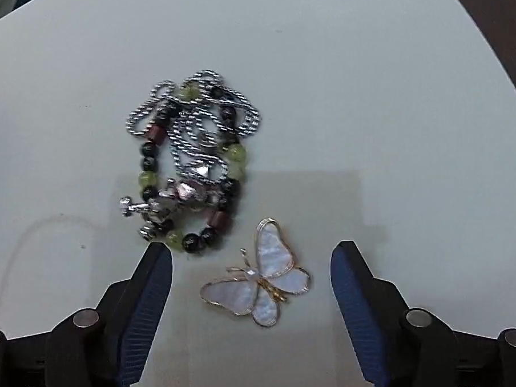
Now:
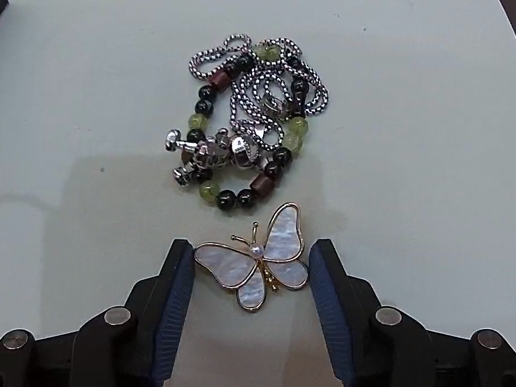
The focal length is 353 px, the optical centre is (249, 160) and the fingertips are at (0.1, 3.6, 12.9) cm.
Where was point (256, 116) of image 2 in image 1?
[197, 156]
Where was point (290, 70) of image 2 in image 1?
[214, 102]
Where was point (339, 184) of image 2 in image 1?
[299, 189]
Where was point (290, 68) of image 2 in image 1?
[213, 100]
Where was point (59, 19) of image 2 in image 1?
[8, 119]
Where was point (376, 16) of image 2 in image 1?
[289, 12]
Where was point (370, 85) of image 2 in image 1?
[300, 85]
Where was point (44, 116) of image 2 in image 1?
[22, 213]
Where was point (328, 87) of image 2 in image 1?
[255, 105]
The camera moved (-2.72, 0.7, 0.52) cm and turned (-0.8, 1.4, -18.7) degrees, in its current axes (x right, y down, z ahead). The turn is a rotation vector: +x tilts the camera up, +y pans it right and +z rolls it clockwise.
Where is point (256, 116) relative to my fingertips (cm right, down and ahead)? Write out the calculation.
In image 1: (197, 156)
Lens distortion: small
With the camera's turn undone = (197, 156) rotated by (0.8, -1.4, 18.7) degrees = (193, 133)
Parallax in x = 193 - 256 = -63 px
Pixels from centre = 193 - 249 = -56 px
Depth = (focal length * move right - pixels from centre * move ahead) / parallax = (353 * (-2.72) - (-56) * 0.52) / (-63) = (-960.16 - (-29.12)) / (-63) = -931.04 / (-63) = 14.8 cm
Right of the camera = (x - centre x) * depth / focal length = (256 - 249) * 14.8 / 353 = 0.3 cm
Down from the camera = (y - centre y) * depth / focal length = (116 - 160) * 14.8 / 353 = -1.8 cm
From the fingertips = (right, down, depth) - fingertips = (0.3, -1.8, 14.8) - (0.1, 3.6, 12.9) = (0.2, -5.4, 1.9) cm
Is that point where the fingertips would close? no
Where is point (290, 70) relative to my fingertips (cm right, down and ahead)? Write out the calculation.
In image 1: (214, 102)
Lens distortion: small
With the camera's turn undone = (214, 102) rotated by (0.8, -1.4, 18.7) degrees = (227, 87)
Parallax in x = 227 - 290 = -63 px
Pixels from centre = 227 - 249 = -22 px
Depth = (focal length * move right - pixels from centre * move ahead) / parallax = (353 * (-2.72) - (-22) * 0.52) / (-63) = (-960.16 - (-11.44)) / (-63) = -948.72 / (-63) = 15.1 cm
Right of the camera ~ 1.8 cm
Down from the camera ~ -4.0 cm
From the fingertips = (right, down, depth) - fingertips = (1.8, -4.0, 15.1) - (0.1, 3.6, 12.9) = (1.7, -7.6, 2.2) cm
Is that point where the fingertips would close? no
